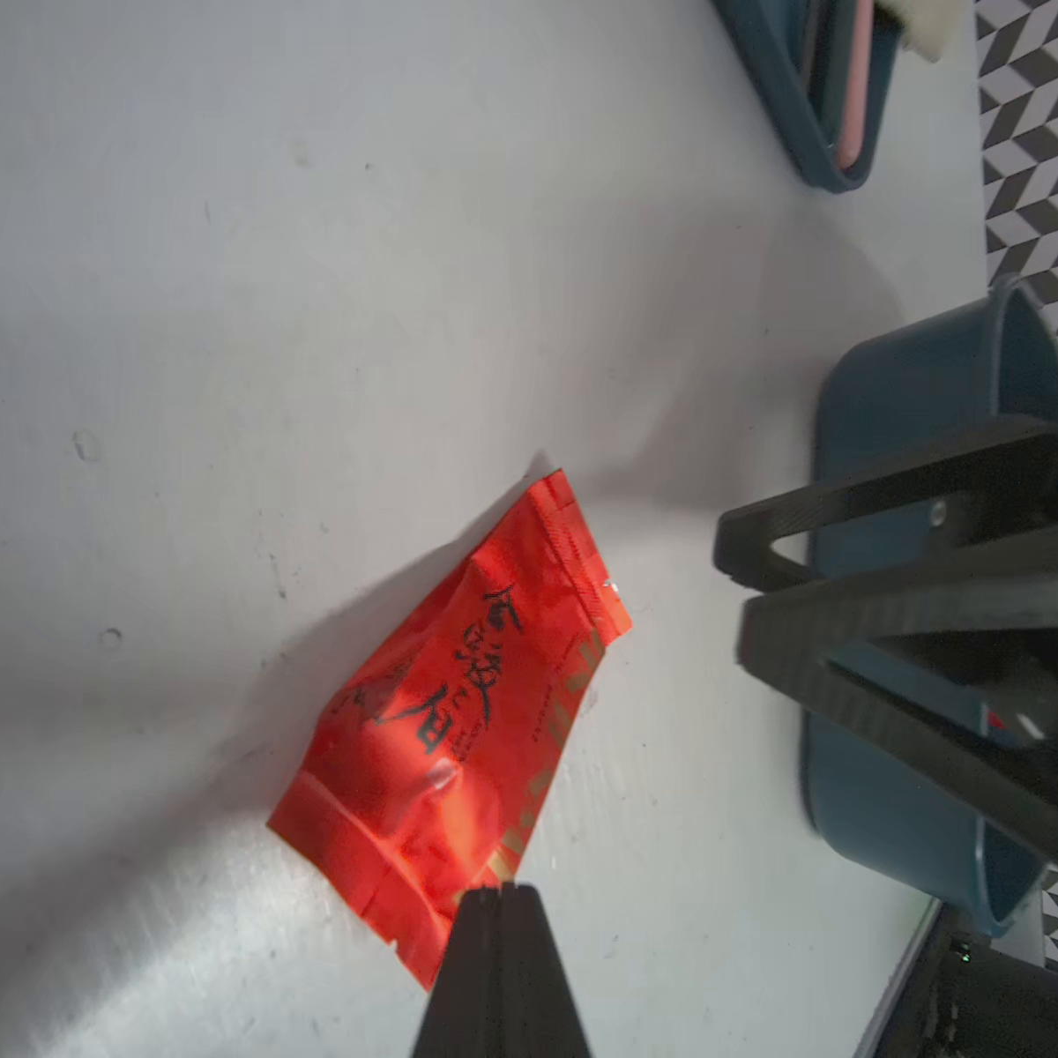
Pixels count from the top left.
Camera-to-red bag at (406,809) range in mm? A rough figure will do.
Answer:
128 mm
The length of the red bag at (406,809) is what in mm? A rough figure will do.
Answer:
106 mm
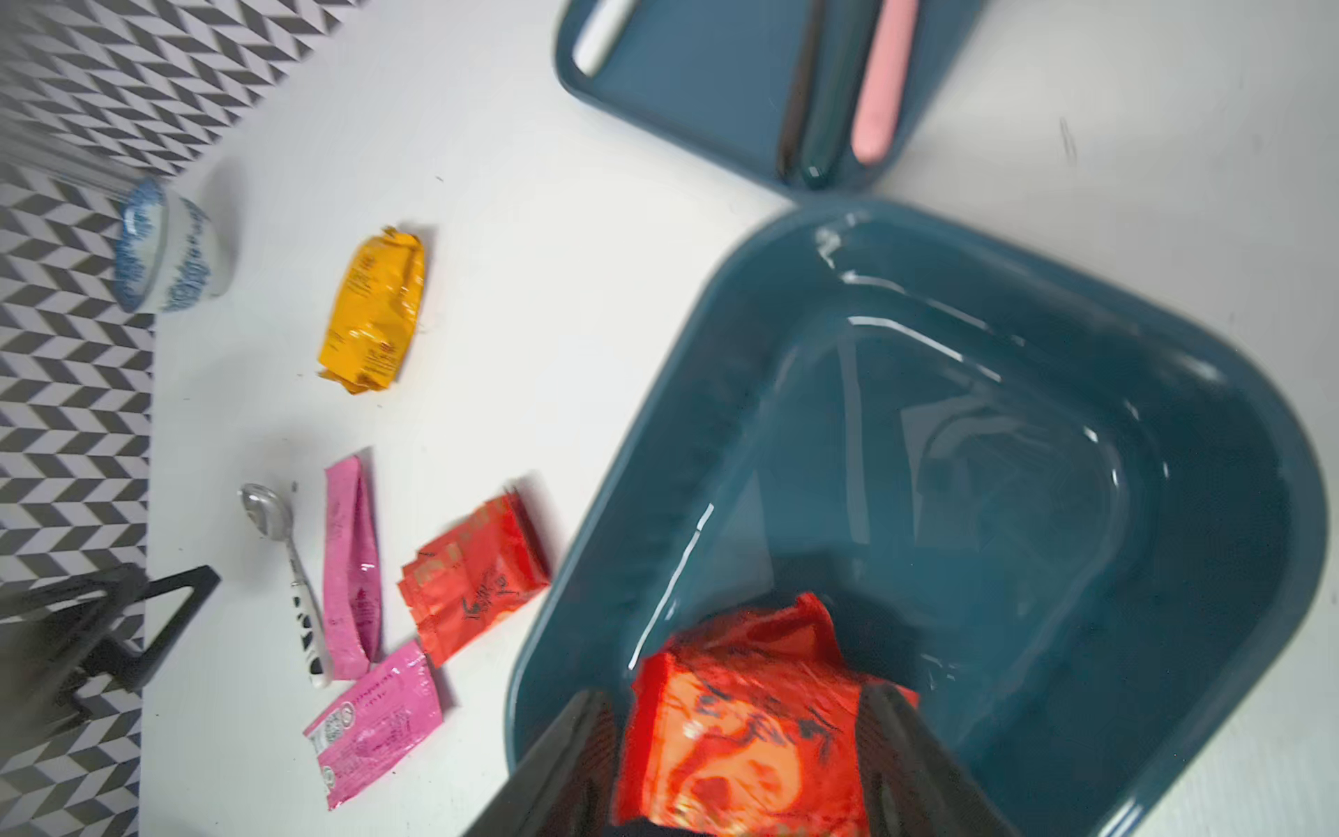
Camera-to-plain pink sachet at (351,536) range in mm? A rough figure will do.
Answer:
327 mm
